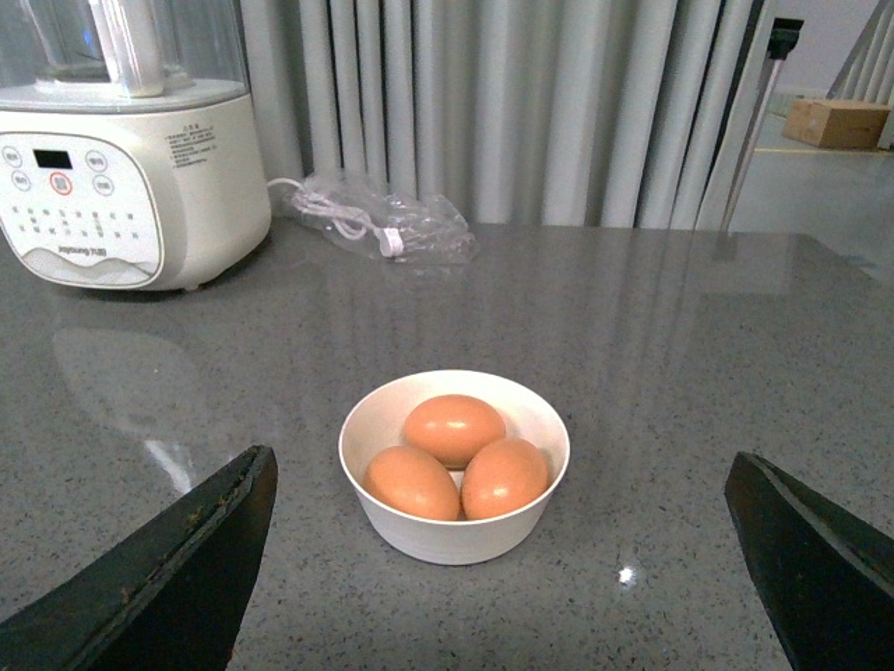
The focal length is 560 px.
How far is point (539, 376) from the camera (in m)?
0.424
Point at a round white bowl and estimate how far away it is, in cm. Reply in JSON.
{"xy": [373, 425], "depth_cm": 31.7}
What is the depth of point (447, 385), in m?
0.341
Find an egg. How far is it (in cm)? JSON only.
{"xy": [507, 474], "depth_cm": 26.6}
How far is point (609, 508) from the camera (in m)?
0.310
